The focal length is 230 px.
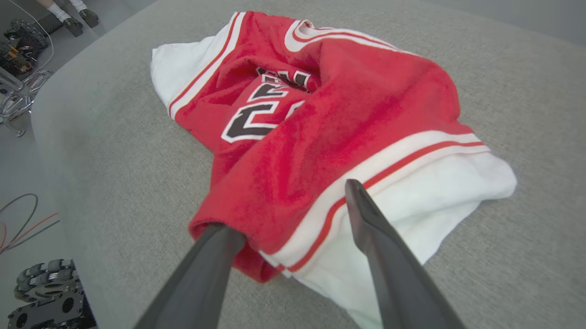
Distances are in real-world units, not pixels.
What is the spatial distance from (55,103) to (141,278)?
34.8cm

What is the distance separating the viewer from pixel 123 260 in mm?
179

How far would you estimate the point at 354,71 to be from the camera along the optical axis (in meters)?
0.130

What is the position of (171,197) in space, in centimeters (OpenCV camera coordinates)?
(-10.2, 2.9, 19.0)

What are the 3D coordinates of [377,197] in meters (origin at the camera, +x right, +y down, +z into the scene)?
(0.045, 0.018, 0.116)

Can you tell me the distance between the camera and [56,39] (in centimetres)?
159.2

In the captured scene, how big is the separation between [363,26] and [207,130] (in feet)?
0.662

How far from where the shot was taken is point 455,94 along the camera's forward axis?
158 millimetres

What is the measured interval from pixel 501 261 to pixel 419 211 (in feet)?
0.180

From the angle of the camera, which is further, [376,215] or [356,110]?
[356,110]

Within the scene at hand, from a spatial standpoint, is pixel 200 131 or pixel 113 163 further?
pixel 113 163

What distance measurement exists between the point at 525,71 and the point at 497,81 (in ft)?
0.101

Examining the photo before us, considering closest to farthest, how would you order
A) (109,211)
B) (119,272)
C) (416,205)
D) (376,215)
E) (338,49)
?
(376,215)
(416,205)
(338,49)
(119,272)
(109,211)

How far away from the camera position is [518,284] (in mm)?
111

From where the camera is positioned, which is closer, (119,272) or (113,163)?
(119,272)

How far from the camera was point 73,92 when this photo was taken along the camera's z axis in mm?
327

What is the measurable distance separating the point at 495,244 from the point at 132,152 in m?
0.304

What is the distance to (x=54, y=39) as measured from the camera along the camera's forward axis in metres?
1.610

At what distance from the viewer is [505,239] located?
122mm

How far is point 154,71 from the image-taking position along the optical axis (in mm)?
264

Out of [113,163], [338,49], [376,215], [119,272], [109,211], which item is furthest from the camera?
[113,163]

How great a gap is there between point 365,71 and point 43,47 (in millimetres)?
2529

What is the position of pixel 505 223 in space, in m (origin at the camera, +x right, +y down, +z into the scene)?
(0.124, 0.035, 0.126)
